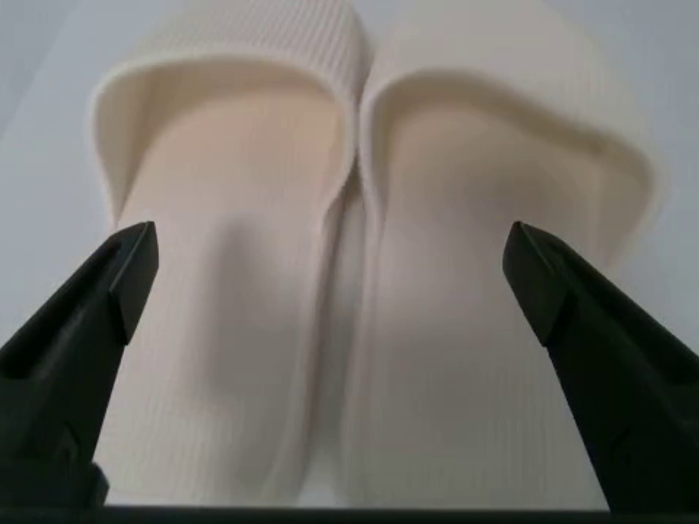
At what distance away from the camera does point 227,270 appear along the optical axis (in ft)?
0.629

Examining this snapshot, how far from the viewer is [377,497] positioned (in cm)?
16.3

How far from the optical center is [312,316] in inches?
7.13

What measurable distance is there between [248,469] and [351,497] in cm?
3.7

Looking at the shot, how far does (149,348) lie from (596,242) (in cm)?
18.5

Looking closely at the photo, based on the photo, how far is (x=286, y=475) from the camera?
16.1 cm

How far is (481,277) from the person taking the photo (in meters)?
0.192

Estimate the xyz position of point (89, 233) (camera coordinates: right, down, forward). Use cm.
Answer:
(-12.1, -1.3, 20.9)

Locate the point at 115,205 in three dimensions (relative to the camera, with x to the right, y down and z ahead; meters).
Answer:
(-0.111, -0.027, 0.213)

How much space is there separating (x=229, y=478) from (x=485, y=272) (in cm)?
12.3

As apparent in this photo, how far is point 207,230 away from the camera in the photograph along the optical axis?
201 mm

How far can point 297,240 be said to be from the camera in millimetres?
196

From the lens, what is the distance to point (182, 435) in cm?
16.6

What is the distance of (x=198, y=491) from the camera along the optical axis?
0.161 m

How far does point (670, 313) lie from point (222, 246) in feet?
0.584

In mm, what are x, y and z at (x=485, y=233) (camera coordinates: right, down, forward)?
(53, -11, 193)
